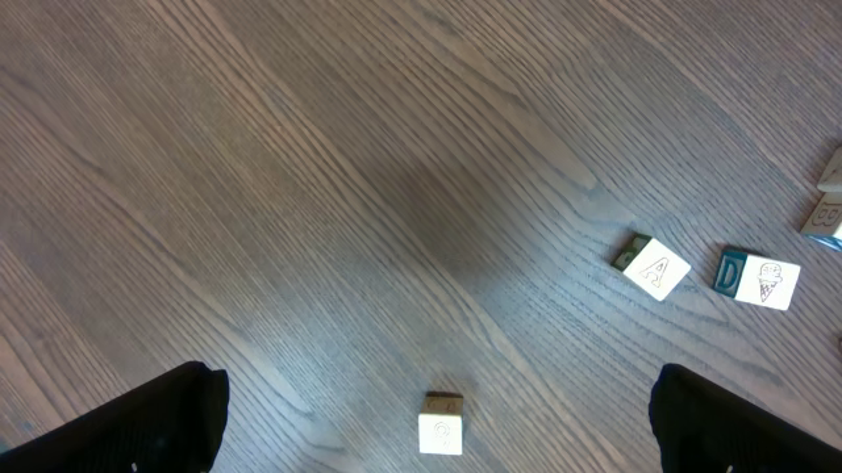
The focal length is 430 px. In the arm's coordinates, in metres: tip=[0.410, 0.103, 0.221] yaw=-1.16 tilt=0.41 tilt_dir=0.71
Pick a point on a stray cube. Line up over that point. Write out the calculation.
Stray cube: at (440, 418)
Spot straight below the gripper: (460, 263)
Gap right in the picture ≈ -0.011 m
Gap up in the picture ≈ -0.108 m
Picture right, in the arm's axes = (cos(yaw), sin(yaw)) = (cos(-1.16), sin(-1.16)) = (0.399, -0.917)
Picture up, in the arm's axes = (-sin(yaw), cos(yaw)) = (0.917, 0.399)
Move = gap right × picture right + gap up × picture up = -0.011 × (0.399, -0.917) + (-0.108) × (0.917, 0.399) = (-0.103, -0.033) m
New position = tip + move = (0.410, 0.103) + (-0.103, -0.033) = (0.307, 0.070) m
Distance to move = √((-0.103)² + (-0.033)²) = 0.108 m
Lined up to begin with (within 0.02 m)? 0.108 ≥ 0.02, so no
